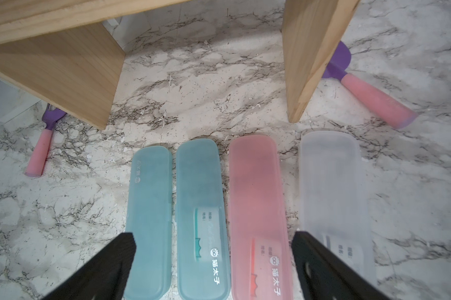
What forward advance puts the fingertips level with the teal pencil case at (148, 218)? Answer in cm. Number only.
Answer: 13.6
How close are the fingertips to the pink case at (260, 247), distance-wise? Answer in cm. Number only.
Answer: 16.7
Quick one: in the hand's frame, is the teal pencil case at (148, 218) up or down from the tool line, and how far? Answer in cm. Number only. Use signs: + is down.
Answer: 13.3
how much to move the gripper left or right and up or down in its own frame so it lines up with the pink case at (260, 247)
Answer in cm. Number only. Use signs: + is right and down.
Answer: (6.8, 12.6)
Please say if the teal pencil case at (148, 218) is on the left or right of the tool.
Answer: left
